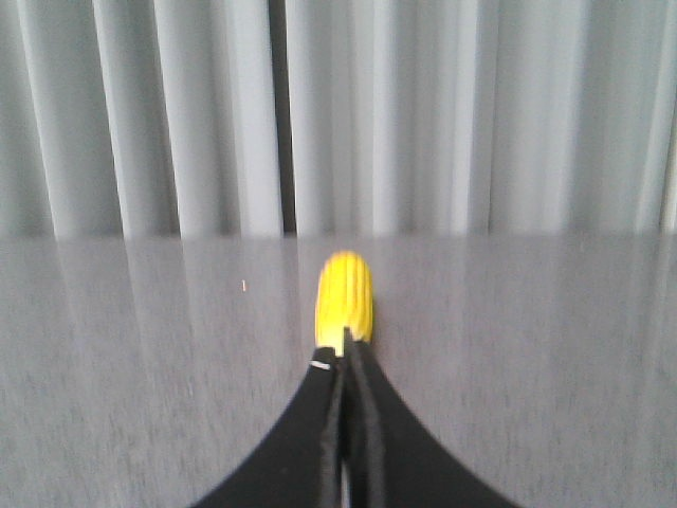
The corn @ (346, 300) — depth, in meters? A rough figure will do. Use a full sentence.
The distance from the camera to the corn @ (346, 300) is 0.41 meters.
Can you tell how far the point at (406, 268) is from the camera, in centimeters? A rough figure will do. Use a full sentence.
The point at (406, 268) lies at roughly 62 centimeters from the camera.
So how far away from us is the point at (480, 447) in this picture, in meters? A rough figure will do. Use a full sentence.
Looking through the camera, the point at (480, 447) is about 0.31 meters away.
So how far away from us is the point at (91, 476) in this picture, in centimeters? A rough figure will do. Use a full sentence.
In camera coordinates, the point at (91, 476) has a depth of 29 centimeters.
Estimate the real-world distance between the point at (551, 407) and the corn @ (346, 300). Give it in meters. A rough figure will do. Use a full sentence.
Between the point at (551, 407) and the corn @ (346, 300), the distance is 0.16 meters.
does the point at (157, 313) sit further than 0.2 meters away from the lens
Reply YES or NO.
YES
